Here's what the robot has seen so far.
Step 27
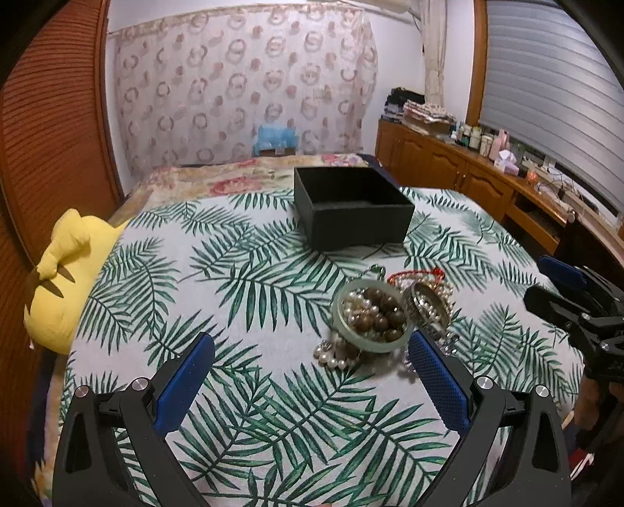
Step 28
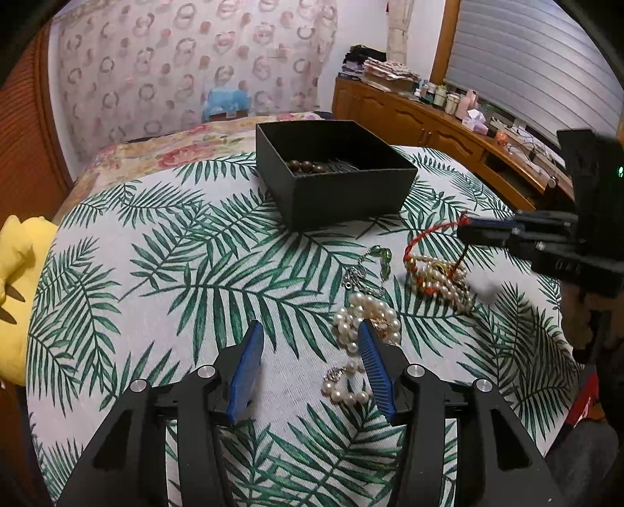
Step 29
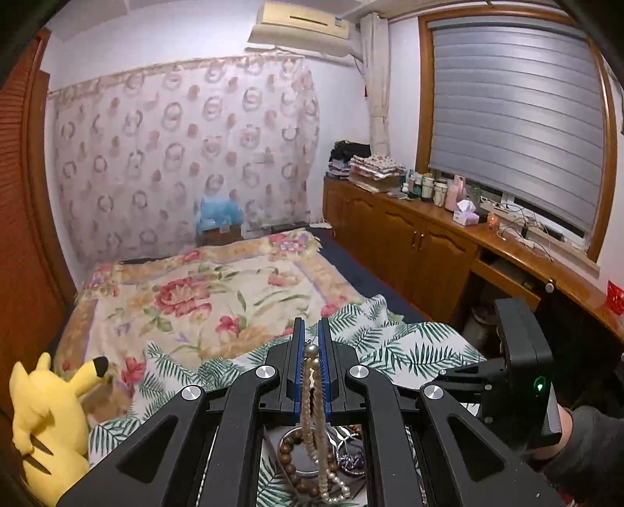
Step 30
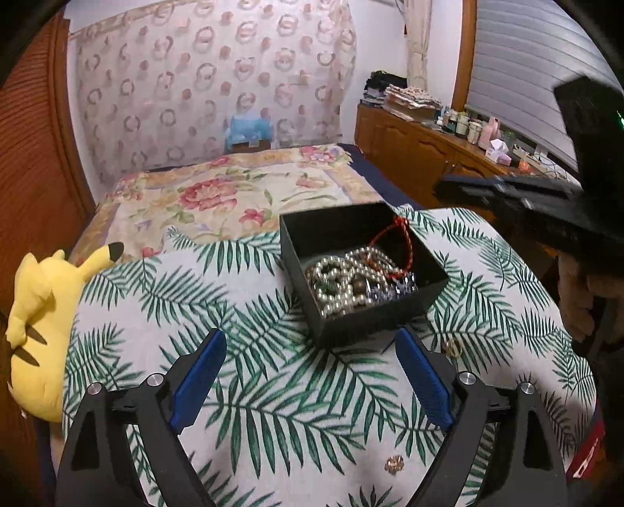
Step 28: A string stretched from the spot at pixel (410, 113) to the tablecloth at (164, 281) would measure 1637 mm.
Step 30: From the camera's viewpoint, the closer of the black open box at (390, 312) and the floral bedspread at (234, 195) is the black open box.
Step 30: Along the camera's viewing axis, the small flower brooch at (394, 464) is 129 mm out.
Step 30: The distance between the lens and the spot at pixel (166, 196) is 926 mm.
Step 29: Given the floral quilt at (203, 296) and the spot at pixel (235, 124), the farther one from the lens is the spot at pixel (235, 124).
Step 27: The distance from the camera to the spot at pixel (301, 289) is 237 mm.
